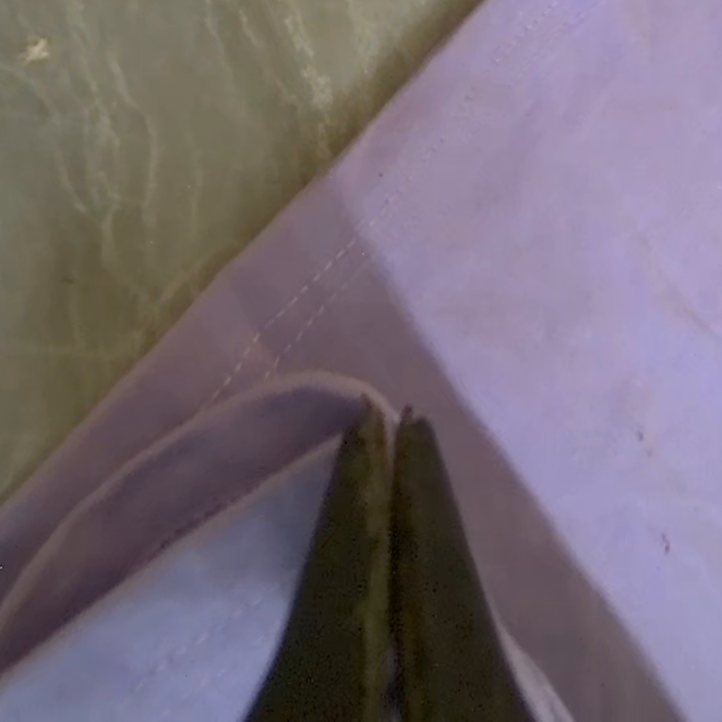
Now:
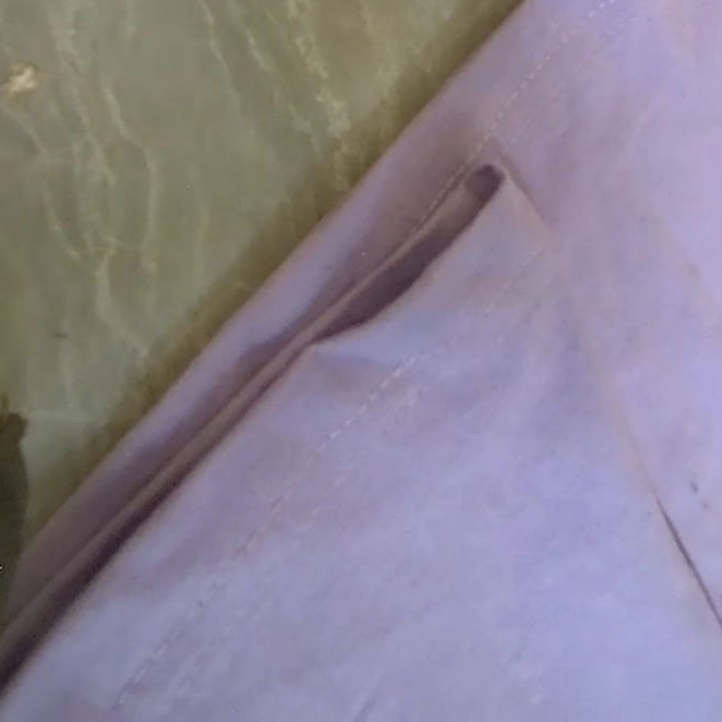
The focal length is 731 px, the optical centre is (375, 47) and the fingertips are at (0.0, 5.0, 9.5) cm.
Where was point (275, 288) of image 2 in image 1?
[263, 243]
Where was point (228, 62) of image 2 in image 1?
[223, 39]
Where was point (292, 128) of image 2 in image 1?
[280, 100]
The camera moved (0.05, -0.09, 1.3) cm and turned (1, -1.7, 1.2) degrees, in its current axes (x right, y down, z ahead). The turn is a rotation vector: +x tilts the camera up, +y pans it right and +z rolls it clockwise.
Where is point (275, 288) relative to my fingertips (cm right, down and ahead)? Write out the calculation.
In image 1: (263, 243)
Lens distortion: small
With the camera's turn undone = (263, 243) rotated by (-1, 1.7, -1.2) degrees = (289, 258)
Disparity in y = 258 - 288 = -30 px
Pixels from centre = 258 - 47 = 211 px
Depth = (focal length * move down - pixels from centre * move ahead) / disparity = (731 * (-0.09) - 211 * 1.3) / (-30) = (-65.79 - 274.3) / (-30) = -340.09 / (-30) = 11.3 cm
Right of the camera ≈ -1.5 cm
Down from the camera ≈ 3.5 cm
Offset = (right, down, depth) - fingertips = (-1.5, 3.5, 11.3) - (0.0, 5.0, 9.5) = (-1.5, -1.5, 1.8) cm
If I closed now, would that point be between the fingertips? no
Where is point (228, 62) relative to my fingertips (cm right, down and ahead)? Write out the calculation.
In image 1: (223, 39)
Lens distortion: small
With the camera's turn undone = (223, 39) rotated by (-1, 1.7, -1.2) degrees = (245, 55)
Disparity in x = 245 - 228 = 17 px
Pixels from centre = 245 - 375 = -130 px
Depth = (focal length * move right - pixels from centre * move ahead) / disparity = (731 * 0.05 - (-130) * 1.3) / 17 = (36.55 - (-169)) / 17 = 205.55 / 17 = 12.1 cm
Right of the camera = (x - centre x) * depth / focal length = (228 - 375) * 12.1 / 731 = -2.4 cm
Down from the camera = (y - centre y) * depth / focal length = (62 - 47) * 12.1 / 731 = 0.2 cm
Offset = (right, down, depth) - fingertips = (-2.4, 0.2, 12.1) - (0.0, 5.0, 9.5) = (-2.4, -4.8, 2.6) cm
If I closed now, would that point be between the fingertips? no
